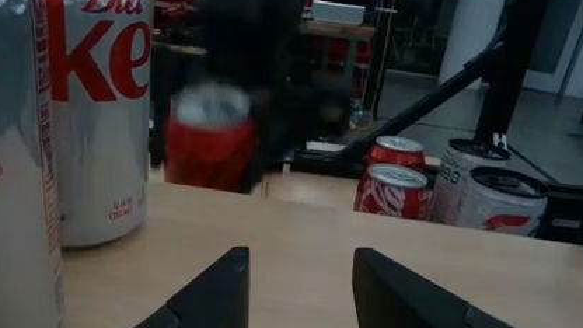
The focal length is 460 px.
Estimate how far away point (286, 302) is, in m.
0.193
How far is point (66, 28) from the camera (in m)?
0.165
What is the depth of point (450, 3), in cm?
380.4
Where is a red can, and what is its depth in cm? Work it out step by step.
Pixel: (393, 194)
Edges: (359, 186), (430, 196)
Span in the image = √((430 - 359)² + (196 - 186)²) = 72 px
Actual span ≈ 6.1 cm
Distance from the camera = focal length · actual span / span in the image = 460 · 6.1 / 72 = 39.0 cm
